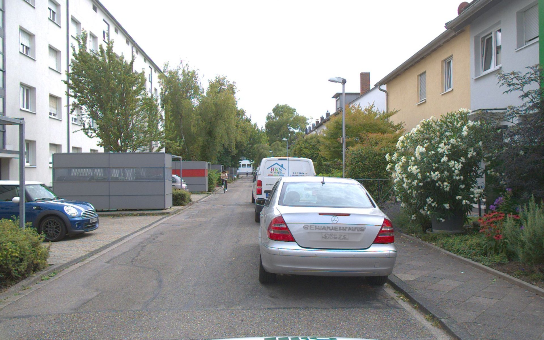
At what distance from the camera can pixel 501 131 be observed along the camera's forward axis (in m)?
8.82

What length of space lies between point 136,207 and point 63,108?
1376cm

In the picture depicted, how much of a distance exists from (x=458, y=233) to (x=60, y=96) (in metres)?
26.2

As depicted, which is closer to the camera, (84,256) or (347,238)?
(347,238)

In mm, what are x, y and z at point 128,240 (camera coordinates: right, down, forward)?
(-3557, 1667, 10968)

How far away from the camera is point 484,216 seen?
7.22 metres

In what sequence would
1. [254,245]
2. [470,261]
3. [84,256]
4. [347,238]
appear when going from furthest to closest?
[254,245]
[84,256]
[470,261]
[347,238]

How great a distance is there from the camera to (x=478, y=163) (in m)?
10.7

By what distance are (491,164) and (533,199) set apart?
7.74ft

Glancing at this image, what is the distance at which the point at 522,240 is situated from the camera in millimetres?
6303

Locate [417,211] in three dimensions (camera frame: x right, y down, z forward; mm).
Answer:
(3134, 937, 10167)

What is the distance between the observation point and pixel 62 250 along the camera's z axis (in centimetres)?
976

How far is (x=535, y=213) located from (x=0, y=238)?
7986 mm

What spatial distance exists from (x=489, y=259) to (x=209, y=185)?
106ft

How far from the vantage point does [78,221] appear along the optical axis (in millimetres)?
11311

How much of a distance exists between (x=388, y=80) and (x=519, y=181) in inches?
643

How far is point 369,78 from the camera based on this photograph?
39275 millimetres

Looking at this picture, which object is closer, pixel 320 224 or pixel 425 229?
pixel 320 224

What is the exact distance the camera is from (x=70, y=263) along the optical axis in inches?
311

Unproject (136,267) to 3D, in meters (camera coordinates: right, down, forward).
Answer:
(-2.31, 1.58, 7.53)

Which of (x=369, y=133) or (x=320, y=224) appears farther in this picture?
(x=369, y=133)

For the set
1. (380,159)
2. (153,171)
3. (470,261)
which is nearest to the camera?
(470,261)

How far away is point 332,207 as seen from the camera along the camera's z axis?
5641 millimetres
